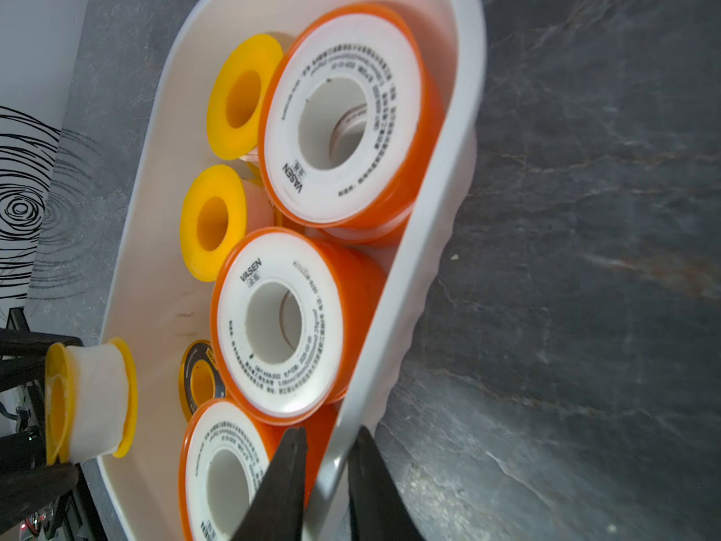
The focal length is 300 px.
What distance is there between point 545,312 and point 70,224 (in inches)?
21.56

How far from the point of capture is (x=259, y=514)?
60 millimetres

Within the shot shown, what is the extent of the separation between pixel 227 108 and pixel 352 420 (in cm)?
15.1

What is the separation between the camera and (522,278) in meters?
0.13

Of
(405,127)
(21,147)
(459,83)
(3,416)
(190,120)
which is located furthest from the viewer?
(21,147)

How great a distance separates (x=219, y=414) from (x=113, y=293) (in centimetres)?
9.5

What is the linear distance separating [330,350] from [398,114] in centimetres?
7.6

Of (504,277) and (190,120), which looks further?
(190,120)

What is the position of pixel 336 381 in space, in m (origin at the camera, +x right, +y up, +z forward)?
(-0.009, -0.035, 0.104)

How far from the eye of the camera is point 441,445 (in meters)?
0.14

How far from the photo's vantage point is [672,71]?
11.1cm

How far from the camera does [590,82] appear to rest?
121mm

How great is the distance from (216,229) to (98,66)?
1.356 ft

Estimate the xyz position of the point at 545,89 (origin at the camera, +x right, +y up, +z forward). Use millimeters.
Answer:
(71, 66, 127)

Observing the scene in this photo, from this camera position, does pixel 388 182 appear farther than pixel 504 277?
No

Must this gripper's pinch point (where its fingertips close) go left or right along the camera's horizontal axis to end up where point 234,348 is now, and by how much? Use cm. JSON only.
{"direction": "left", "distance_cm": 4.5}

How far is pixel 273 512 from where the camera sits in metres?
0.06

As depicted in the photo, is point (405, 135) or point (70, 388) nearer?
point (405, 135)

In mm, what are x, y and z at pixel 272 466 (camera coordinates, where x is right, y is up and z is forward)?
(-22, -46, 74)

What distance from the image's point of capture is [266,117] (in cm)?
12.5

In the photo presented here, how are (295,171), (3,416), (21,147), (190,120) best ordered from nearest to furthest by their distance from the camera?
(295,171), (190,120), (3,416), (21,147)

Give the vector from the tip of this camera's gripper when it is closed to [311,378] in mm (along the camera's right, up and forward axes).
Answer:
(-7, 14, 13)

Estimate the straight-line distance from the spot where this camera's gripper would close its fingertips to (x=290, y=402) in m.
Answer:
0.02

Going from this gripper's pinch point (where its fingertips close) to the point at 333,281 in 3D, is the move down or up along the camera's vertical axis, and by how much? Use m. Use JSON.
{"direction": "up", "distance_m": 0.047}

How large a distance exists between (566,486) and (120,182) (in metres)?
0.42

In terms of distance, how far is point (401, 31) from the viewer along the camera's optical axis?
9.6cm

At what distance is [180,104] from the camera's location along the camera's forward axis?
15.4cm
